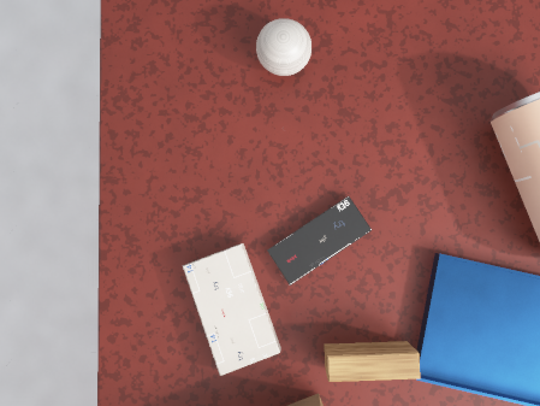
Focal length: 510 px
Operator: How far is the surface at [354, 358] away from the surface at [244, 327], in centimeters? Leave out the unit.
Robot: 8.1
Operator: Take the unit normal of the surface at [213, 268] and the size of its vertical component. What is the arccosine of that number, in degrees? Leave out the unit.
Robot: 0
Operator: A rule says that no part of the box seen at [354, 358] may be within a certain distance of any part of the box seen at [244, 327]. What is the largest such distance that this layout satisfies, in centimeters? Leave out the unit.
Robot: 3.3
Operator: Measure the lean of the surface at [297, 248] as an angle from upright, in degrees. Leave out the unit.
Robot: 90
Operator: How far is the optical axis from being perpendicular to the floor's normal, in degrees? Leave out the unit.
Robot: 85
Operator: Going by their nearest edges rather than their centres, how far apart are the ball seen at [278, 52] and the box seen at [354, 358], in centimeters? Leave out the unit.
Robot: 20.5
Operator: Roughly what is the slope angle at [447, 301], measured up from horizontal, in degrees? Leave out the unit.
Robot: 0
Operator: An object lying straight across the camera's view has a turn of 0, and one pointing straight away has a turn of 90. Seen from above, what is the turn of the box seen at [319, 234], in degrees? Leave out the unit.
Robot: 33
